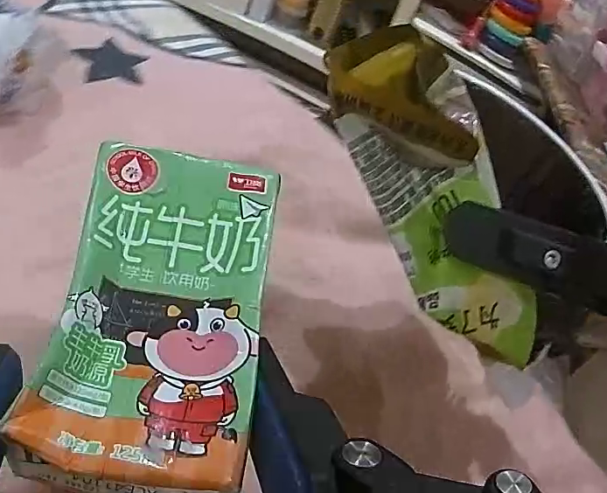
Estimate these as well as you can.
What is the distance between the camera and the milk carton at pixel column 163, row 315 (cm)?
10.8 cm

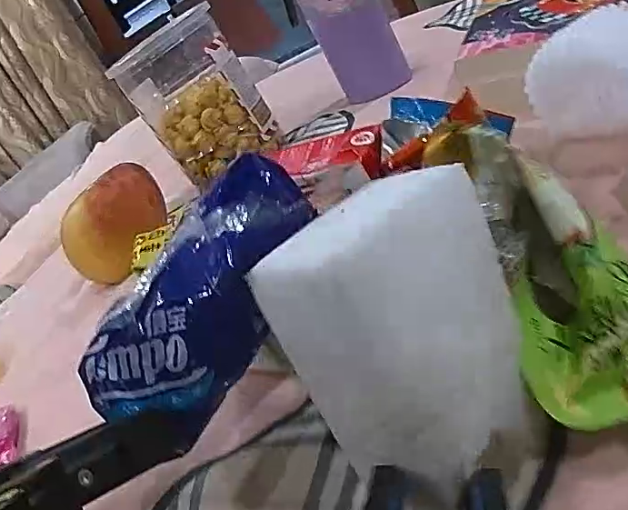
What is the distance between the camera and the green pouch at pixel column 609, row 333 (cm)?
13.4 cm

